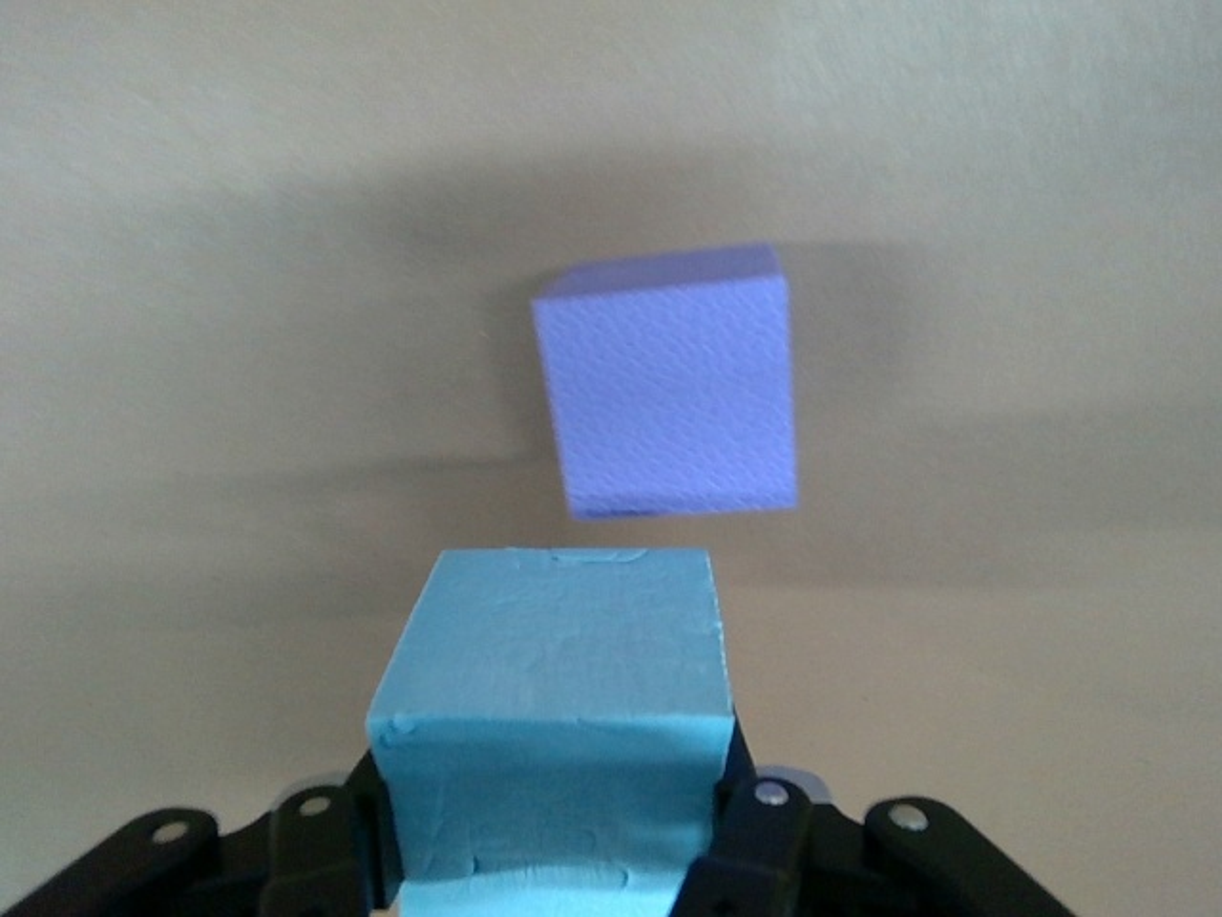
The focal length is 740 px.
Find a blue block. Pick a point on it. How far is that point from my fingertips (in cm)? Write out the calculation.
Where the fingertips would meet: at (567, 730), depth ≈ 16.4 cm
Blue block: at (663, 348), depth ≈ 17.3 cm
Ahead = object depth - fingertip depth = 17.3 - 16.4 = 0.9 cm
Right of the fingertips ≈ 2.2 cm
Down from the fingertips ≈ -8.6 cm
Distance = sqrt(ahead^2 + right^2 + down^2) = sqrt(0.9^2 + 2.2^2 + (-8.6)^2) = 8.9 cm
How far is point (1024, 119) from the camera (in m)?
0.187
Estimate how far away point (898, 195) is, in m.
0.198
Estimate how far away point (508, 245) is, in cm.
21.7
